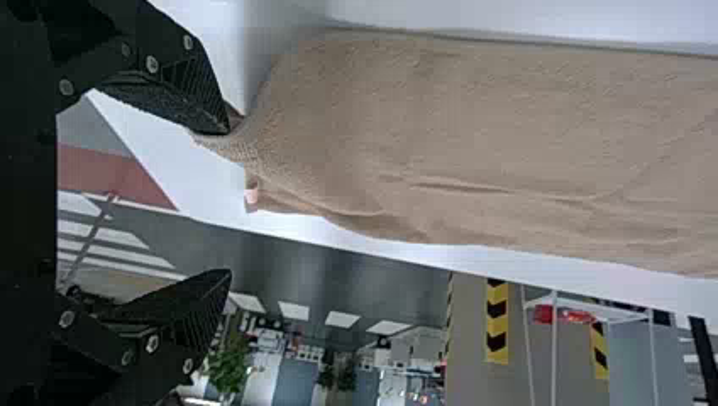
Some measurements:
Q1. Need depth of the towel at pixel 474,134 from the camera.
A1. It's roughly 30.2 cm from the lens.

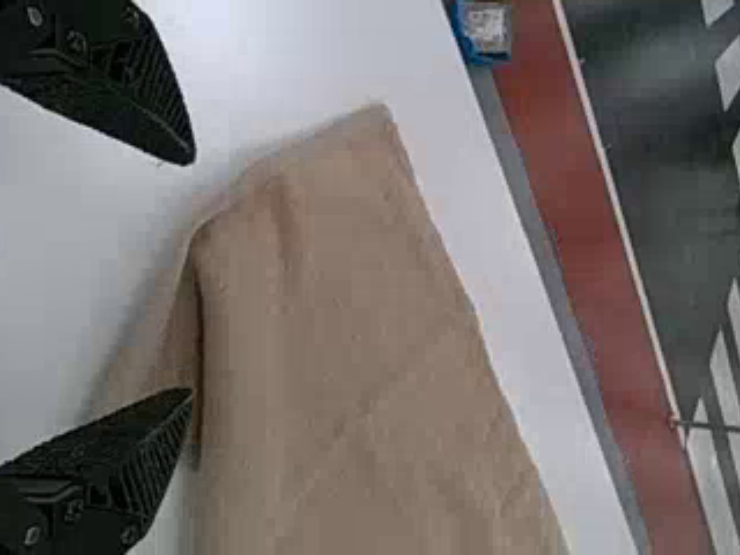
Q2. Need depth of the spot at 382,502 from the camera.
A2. It's roughly 36.7 cm from the lens.

